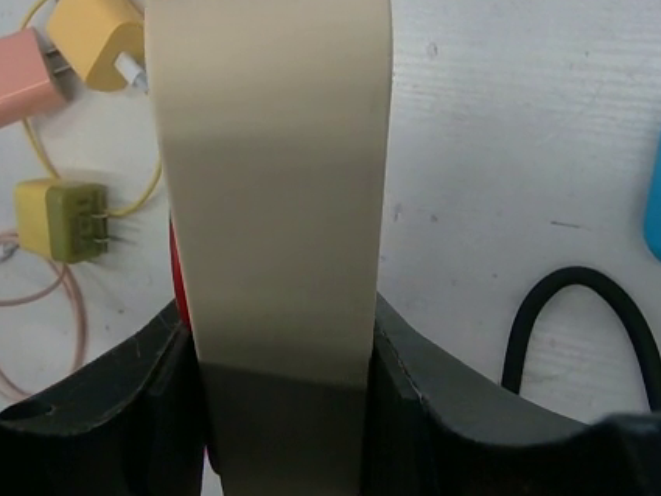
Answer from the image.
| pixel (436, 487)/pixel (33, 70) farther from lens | pixel (33, 70) |
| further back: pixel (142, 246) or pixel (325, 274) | pixel (142, 246) |
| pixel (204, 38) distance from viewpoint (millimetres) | 69 |
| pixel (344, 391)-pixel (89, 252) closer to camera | pixel (344, 391) |
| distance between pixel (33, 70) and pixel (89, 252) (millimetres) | 100 |
